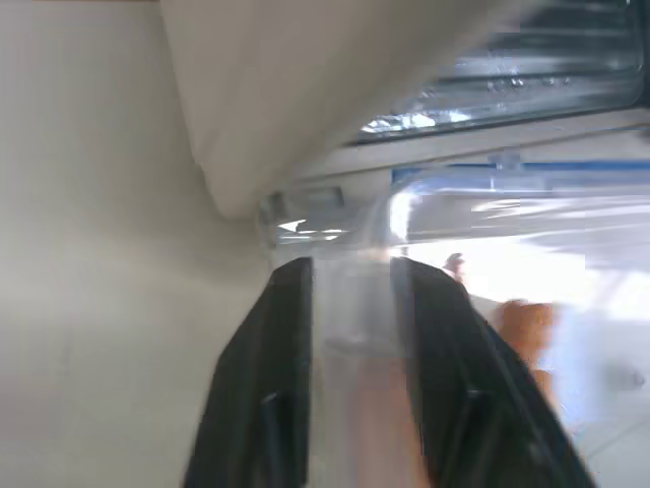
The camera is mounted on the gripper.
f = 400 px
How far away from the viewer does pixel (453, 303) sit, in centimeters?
About 7.3 cm.
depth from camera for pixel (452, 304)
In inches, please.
About 2.9 in.
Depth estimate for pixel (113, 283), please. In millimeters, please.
Roughly 128 mm from the viewpoint.
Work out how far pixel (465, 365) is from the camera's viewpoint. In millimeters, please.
63 mm, roughly.
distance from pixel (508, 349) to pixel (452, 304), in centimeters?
Straight line: 1.2 cm.
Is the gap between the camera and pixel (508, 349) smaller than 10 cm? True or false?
true
